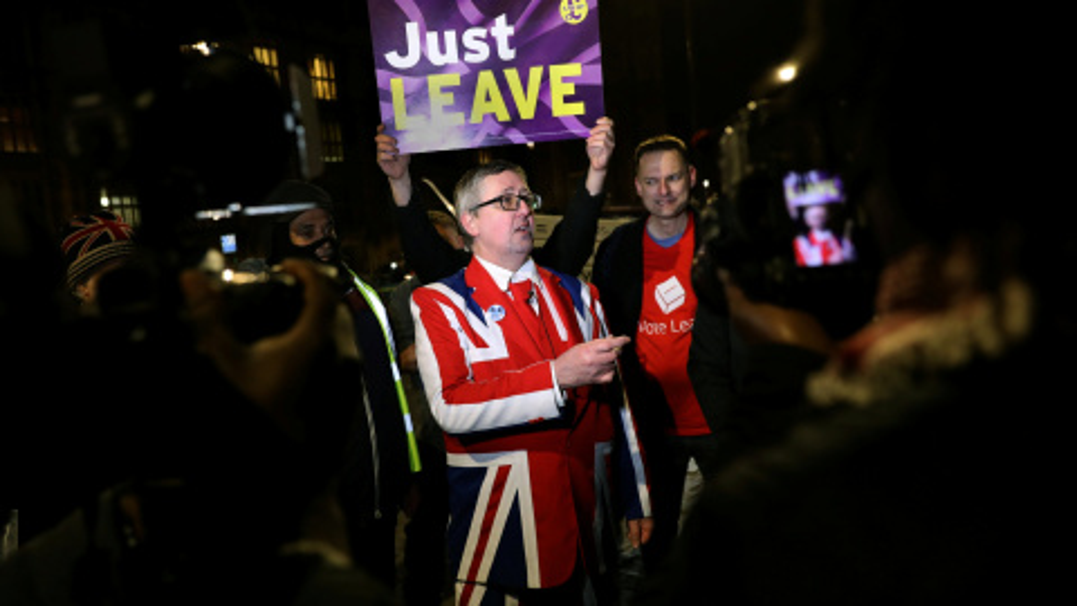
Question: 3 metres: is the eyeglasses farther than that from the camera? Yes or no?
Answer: no

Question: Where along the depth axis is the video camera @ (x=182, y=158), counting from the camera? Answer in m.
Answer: 0.78 metres

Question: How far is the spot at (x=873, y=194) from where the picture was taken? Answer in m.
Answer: 0.70 metres

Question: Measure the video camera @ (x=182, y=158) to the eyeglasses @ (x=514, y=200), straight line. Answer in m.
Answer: 0.99 metres

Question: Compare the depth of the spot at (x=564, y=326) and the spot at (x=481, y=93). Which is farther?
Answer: the spot at (x=481, y=93)

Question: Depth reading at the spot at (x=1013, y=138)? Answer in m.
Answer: 0.65 metres

